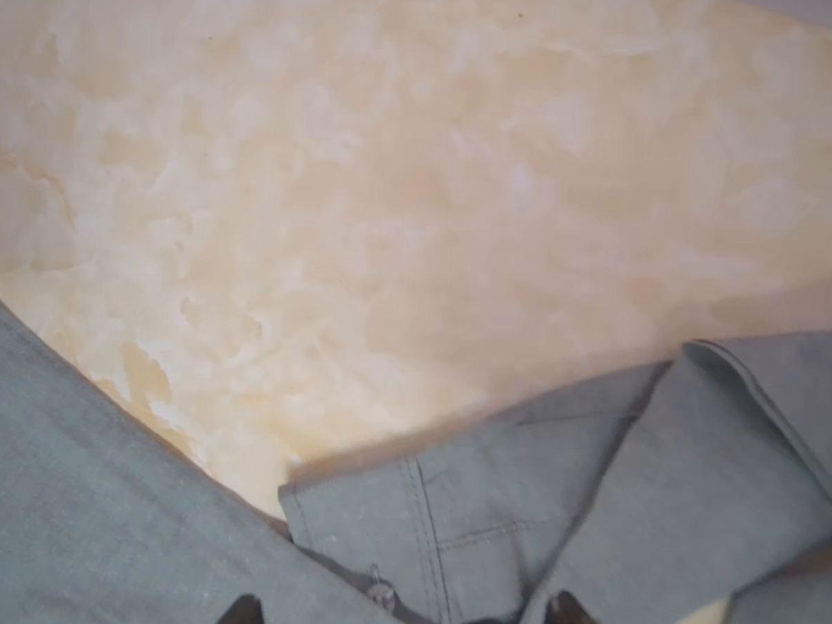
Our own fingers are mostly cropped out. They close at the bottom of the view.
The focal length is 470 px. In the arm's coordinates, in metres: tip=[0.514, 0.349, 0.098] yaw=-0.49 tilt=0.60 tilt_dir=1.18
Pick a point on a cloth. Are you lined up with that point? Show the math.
Cloth: at (18, 559)
Spot straight below the gripper: (410, 530)
Offset right in the image ~ -0.155 m
Offset up in the image ~ -0.011 m
Image right, in the arm's axes = (cos(yaw), sin(yaw)) = (cos(-0.49), sin(-0.49)) = (0.882, -0.471)
Image up, in the arm's axes = (-sin(yaw), cos(yaw)) = (0.471, 0.882)
Move = offset right * image right + offset up * image up = -0.155 * (0.882, -0.471) + (-0.011) * (0.471, 0.882) = (-0.142, 0.063) m
Target = tip + move = (0.514, 0.349) + (-0.142, 0.063) = (0.372, 0.412) m
Length of the move = sqrt((-0.142)**2 + 0.063**2) = 0.155 m
Lined up (within 0.02 m)? 0.155 >= 0.02, so no
